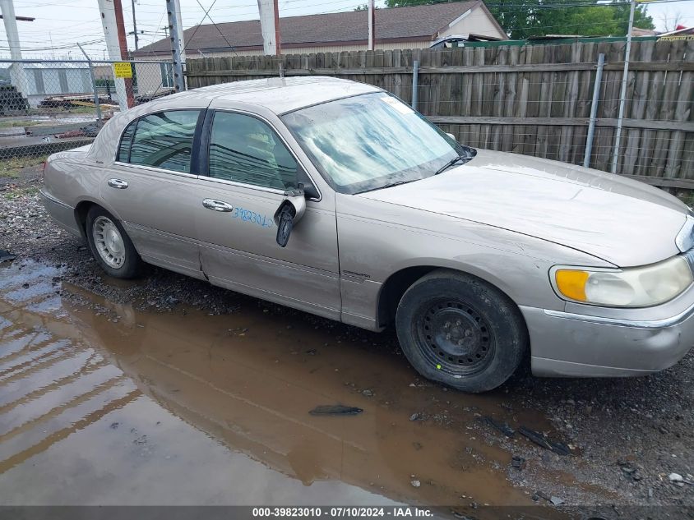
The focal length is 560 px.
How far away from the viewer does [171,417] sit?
3312mm

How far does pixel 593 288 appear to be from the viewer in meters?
2.78

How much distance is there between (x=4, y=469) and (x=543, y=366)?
9.41 ft

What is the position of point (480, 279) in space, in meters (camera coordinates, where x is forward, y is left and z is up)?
(3.10, -0.73, -0.11)

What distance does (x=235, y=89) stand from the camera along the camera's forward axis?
4.56 meters

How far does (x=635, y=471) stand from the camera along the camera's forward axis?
8.93ft

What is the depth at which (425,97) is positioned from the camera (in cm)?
877

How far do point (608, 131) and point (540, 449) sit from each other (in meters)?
5.98

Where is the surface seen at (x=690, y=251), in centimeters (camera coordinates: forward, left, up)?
(312, -190, 5)

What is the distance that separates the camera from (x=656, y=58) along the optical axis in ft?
23.2

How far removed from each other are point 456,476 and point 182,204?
274 centimetres

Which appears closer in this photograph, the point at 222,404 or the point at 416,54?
the point at 222,404

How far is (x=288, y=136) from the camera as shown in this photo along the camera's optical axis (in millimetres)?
3740

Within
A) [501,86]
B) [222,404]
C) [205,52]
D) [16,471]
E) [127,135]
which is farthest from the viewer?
[205,52]

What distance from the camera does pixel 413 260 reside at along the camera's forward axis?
3.21m

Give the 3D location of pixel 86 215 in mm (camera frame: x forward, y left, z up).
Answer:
(5299, 2445, 417)

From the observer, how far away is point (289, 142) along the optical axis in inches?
147

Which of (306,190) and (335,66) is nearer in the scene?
(306,190)

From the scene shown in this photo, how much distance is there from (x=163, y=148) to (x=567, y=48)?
5680 mm

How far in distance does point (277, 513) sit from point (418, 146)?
8.90 feet

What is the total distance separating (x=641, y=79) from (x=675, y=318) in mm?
5556

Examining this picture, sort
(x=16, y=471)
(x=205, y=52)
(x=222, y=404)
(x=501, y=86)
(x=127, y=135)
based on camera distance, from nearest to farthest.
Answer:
1. (x=16, y=471)
2. (x=222, y=404)
3. (x=127, y=135)
4. (x=501, y=86)
5. (x=205, y=52)

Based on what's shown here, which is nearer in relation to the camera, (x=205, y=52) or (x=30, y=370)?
(x=30, y=370)
